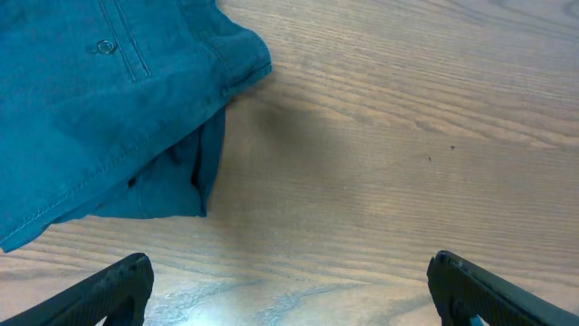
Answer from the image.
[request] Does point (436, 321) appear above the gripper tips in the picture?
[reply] No
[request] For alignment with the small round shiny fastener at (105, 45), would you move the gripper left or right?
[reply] Left
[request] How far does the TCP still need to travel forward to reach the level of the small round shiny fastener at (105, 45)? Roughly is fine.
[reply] 8 in
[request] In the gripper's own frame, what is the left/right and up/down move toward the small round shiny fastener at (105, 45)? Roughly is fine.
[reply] 6 in to the left; 2 in up
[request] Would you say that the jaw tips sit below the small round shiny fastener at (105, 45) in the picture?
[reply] Yes
